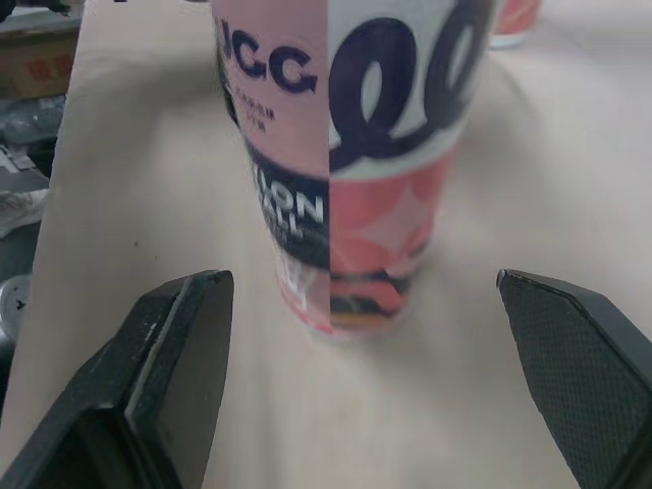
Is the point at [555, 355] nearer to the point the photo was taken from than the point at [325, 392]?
yes
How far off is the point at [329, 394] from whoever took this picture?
Somewhere near 16.2 centimeters.
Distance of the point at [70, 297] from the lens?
Depth: 19.1 centimeters.
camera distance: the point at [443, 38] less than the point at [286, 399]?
yes
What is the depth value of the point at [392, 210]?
Close to 11.1 centimeters.
